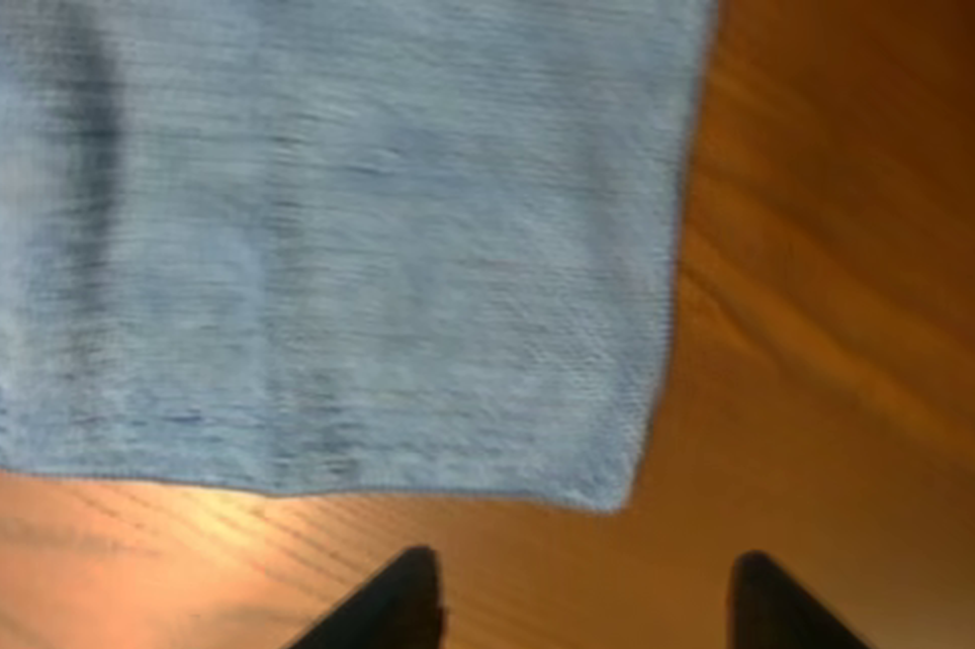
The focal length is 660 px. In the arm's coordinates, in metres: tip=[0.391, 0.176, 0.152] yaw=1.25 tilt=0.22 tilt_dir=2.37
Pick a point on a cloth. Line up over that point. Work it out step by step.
Cloth: at (312, 205)
Where the gripper would land: (544, 355)
Gap right in the image ≈ -0.082 m
Gap up in the image ≈ 0.056 m
Image right, in the arm's axes = (cos(yaw), sin(yaw)) = (cos(1.25), sin(1.25)) = (0.315, 0.949)
Image up, in the arm's axes = (-sin(yaw), cos(yaw)) = (-0.949, 0.315)
Move = gap right × image right + gap up × image up = -0.082 × (0.315, 0.949) + 0.056 × (-0.949, 0.315) = (-0.079, -0.060) m
New position = tip + move = (0.391, 0.176) + (-0.079, -0.060) = (0.312, 0.116) m
Length of the move = √((-0.079)² + (-0.060)²) = 0.099 m
Lined up before the move (within 0.02 m)? 0.099 ≥ 0.02, so no
